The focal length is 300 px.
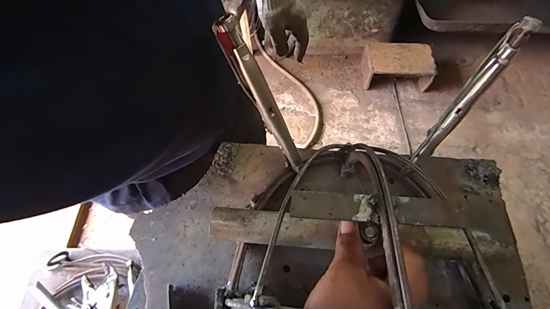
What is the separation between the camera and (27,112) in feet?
0.76

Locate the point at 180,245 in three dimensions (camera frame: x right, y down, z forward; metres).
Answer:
(-0.101, 0.097, 0.319)

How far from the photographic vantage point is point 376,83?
4.999 feet

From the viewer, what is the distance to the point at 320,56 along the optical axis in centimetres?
156.4

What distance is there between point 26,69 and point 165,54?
0.11 m

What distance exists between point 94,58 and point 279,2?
320mm

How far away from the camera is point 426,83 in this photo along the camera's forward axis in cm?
147.2

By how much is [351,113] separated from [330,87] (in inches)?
7.08

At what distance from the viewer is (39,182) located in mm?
225

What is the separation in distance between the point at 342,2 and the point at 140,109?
1396 millimetres

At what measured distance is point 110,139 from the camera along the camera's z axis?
0.877 feet

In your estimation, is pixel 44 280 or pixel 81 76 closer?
pixel 81 76

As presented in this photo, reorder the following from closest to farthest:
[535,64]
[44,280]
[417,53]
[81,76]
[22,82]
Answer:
[22,82]
[81,76]
[44,280]
[417,53]
[535,64]

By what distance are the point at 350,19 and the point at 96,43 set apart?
4.719 feet

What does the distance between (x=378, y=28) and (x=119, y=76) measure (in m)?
1.50

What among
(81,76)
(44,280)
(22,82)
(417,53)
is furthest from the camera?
(417,53)

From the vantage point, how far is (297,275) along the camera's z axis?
31.4cm

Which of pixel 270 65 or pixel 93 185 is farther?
pixel 270 65

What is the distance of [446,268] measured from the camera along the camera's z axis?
1.053 ft

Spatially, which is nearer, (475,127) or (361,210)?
(361,210)

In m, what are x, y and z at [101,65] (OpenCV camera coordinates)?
(-0.155, -0.080, 0.267)

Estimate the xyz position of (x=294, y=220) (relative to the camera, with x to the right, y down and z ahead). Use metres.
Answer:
(0.019, 0.064, 0.289)

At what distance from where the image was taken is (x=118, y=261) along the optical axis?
0.58 metres
